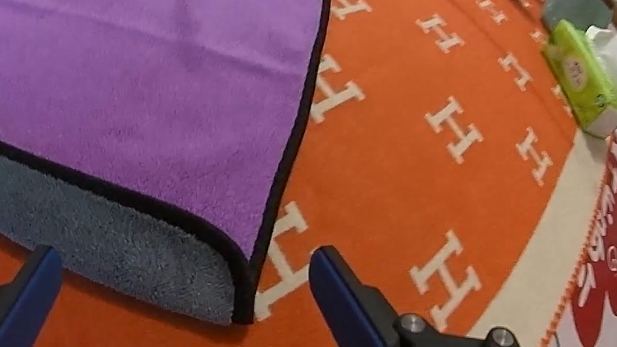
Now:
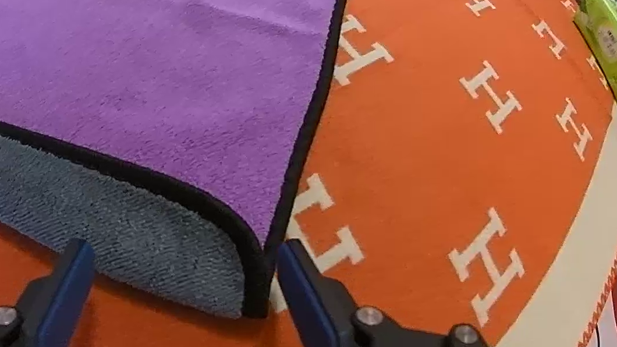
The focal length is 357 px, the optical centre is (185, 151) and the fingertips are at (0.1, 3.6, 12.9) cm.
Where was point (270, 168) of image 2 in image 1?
[253, 197]
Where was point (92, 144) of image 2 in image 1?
[96, 172]
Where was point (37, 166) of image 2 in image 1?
[47, 191]
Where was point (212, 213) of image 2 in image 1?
[206, 235]
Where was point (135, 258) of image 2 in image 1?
[140, 273]
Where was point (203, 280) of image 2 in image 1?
[198, 292]
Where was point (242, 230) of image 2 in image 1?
[233, 250]
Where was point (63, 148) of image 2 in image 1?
[70, 174]
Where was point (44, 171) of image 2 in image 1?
[55, 195]
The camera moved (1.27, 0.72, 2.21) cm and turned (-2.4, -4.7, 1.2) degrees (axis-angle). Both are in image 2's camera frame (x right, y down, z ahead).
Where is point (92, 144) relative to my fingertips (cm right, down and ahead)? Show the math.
Match in image 1: (96, 172)
Lens distortion: small
Without the rotation = (96, 172) rotated by (2.4, 4.7, -1.2) degrees = (127, 158)
Disparity in x = 127 - 92 = 35 px
Pixels from centre = 127 - 185 = -58 px
Depth = (focal length * move right - pixels from centre * move ahead) / disparity = (357 * 1.27 - (-58) * 2.21) / 35 = (453.39 - (-128.18)) / 35 = 581.57 / 35 = 16.6 cm
Right of the camera = (x - centre x) * depth / focal length = (92 - 185) * 16.6 / 357 = -4.3 cm
Down from the camera = (y - centre y) * depth / focal length = (144 - 151) * 16.6 / 357 = -0.3 cm
Offset = (right, down, depth) - fingertips = (-4.3, -0.3, 16.6) - (0.1, 3.6, 12.9) = (-4.4, -3.9, 3.7) cm
Between the fingers? no
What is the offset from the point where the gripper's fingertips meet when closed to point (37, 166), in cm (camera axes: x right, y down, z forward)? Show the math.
Match in image 1: (47, 191)
Lens distortion: small
Without the rotation = (47, 191) rotated by (2.4, 4.7, -1.2) degrees = (81, 178)
Disparity in x = 81 - 37 = 44 px
Pixels from centre = 81 - 185 = -104 px
Depth = (focal length * move right - pixels from centre * move ahead) / disparity = (357 * 1.27 - (-104) * 2.21) / 44 = (453.39 - (-229.84)) / 44 = 683.23 / 44 = 15.5 cm
Right of the camera ~ -6.8 cm
Down from the camera ~ 0.7 cm
Offset = (right, down, depth) - fingertips = (-6.8, 0.7, 15.5) - (0.1, 3.6, 12.9) = (-6.9, -2.9, 2.6) cm
Between the fingers? no
